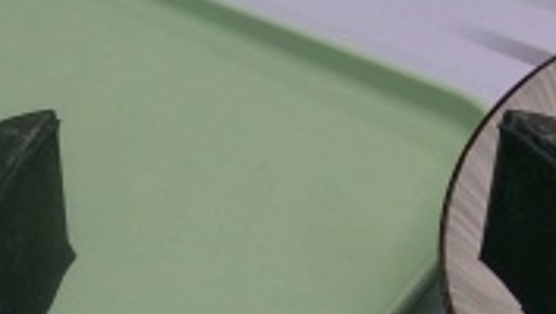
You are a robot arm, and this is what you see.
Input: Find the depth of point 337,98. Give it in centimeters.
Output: 26.1 centimeters.
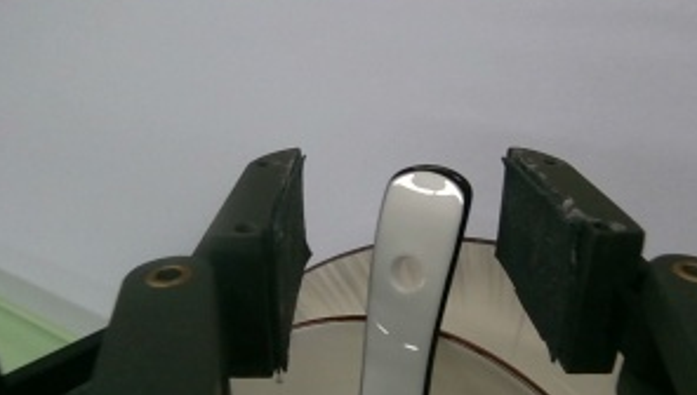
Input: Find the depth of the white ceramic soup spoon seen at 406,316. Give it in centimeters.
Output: 9.7 centimeters.
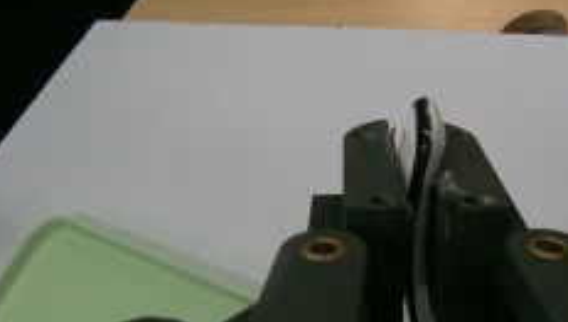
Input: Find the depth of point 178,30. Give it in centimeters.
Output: 59.5 centimeters.
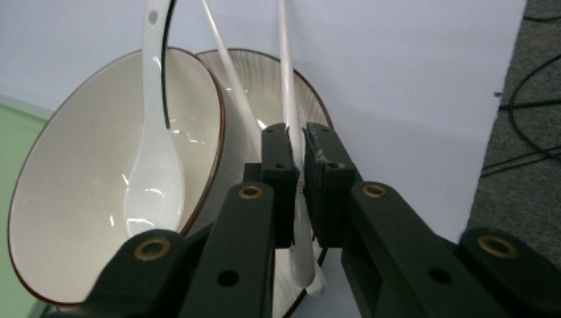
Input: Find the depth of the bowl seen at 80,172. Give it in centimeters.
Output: 15.5 centimeters.
